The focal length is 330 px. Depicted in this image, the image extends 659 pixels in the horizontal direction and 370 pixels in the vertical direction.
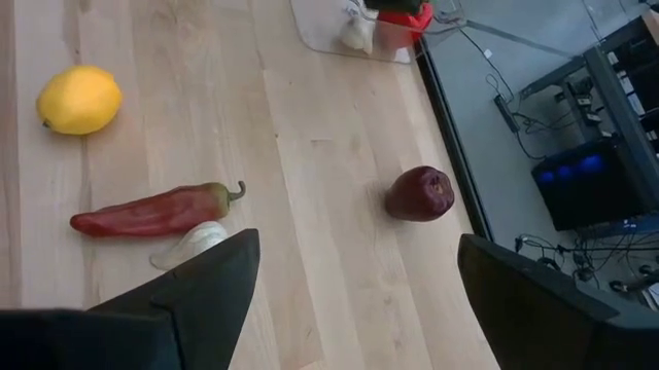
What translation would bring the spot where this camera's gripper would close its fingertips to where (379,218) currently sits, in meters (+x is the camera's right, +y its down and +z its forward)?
(0.051, 0.024, 0.334)

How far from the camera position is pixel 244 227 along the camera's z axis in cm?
35.0

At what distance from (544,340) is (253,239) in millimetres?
76

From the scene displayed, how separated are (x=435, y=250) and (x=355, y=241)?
0.13m

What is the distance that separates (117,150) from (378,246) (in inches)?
12.03

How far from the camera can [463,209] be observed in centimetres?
53.3

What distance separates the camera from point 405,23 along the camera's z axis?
51.0 cm

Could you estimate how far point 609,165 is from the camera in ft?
6.53

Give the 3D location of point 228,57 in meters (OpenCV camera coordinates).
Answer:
(-0.128, -0.157, 0.407)

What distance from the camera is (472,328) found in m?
0.46

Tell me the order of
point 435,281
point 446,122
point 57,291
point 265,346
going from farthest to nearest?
1. point 446,122
2. point 435,281
3. point 265,346
4. point 57,291

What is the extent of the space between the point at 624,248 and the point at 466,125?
156.4 centimetres

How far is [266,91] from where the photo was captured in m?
0.42

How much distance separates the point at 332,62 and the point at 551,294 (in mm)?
474

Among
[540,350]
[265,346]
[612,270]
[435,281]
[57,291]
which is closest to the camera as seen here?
[540,350]

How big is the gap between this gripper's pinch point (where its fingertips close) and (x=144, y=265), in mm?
262

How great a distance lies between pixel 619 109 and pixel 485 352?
2.42 meters

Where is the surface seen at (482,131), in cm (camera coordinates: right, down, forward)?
(97.9, -36.1, 218.8)

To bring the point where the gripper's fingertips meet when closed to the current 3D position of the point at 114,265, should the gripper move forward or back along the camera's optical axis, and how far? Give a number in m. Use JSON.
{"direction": "forward", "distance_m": 0.175}

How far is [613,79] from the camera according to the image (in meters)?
2.15

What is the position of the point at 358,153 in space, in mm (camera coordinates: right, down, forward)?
(36, -45, 461)

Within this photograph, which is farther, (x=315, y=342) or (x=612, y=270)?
(x=612, y=270)

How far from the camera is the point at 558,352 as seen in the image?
0.07 meters

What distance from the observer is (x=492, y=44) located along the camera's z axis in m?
2.66

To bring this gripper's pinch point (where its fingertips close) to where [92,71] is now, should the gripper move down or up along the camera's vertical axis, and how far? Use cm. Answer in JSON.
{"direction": "up", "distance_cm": 11.6}

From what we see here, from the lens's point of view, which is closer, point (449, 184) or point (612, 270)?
point (449, 184)

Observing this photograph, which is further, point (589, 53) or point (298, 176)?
point (589, 53)
